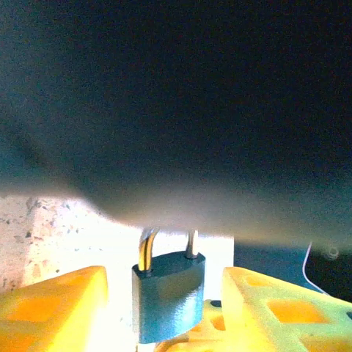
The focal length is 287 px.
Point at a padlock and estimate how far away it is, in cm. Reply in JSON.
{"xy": [167, 297], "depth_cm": 8.6}
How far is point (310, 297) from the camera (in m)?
0.068
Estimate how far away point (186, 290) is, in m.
0.088
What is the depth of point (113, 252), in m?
0.136
